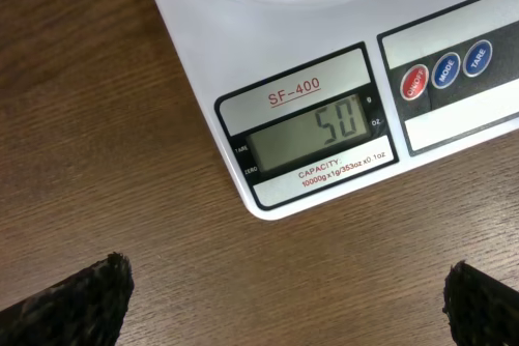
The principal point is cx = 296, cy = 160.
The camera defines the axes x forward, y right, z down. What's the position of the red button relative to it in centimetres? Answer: (14.7, 5.3, -3.5)
